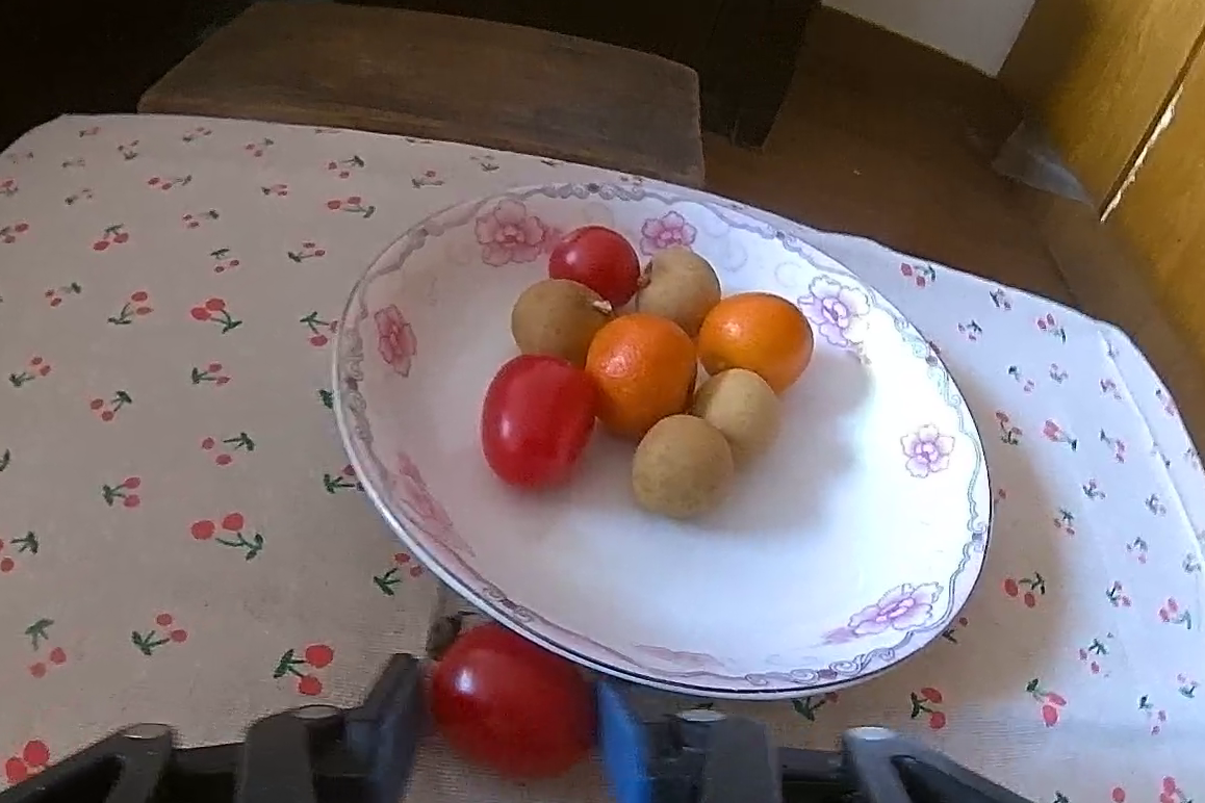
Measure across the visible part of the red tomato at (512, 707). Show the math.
Real size ≈ 2.5 cm
Edge pixels: (483, 762), (544, 650)
Size in the image = √((544 − 483)² + (762 − 650)²) = 128 px
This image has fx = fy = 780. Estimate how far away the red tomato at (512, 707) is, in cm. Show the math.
Depth = focal length × real size ÷ size in the image = 780 × 2.5 ÷ 128 = 15.2 cm
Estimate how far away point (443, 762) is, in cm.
16.6
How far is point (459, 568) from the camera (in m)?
0.156
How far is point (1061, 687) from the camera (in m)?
0.194
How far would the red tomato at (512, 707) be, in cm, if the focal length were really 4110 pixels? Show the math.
Depth = focal length × real size ÷ size in the image = 4110 × 2.5 ÷ 128 = 80.3 cm
